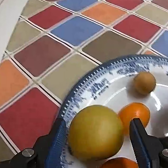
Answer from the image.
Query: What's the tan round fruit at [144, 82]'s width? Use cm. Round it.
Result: Width-wise, the tan round fruit at [144, 82] comes in at 3cm.
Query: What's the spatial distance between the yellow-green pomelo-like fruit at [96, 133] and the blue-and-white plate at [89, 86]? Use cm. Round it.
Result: The estimated distance from the blue-and-white plate at [89, 86] to the yellow-green pomelo-like fruit at [96, 133] is 8cm.
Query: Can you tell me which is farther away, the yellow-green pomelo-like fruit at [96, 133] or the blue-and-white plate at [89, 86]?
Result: Between the yellow-green pomelo-like fruit at [96, 133] and the blue-and-white plate at [89, 86], the object deeper in the scene is the blue-and-white plate.
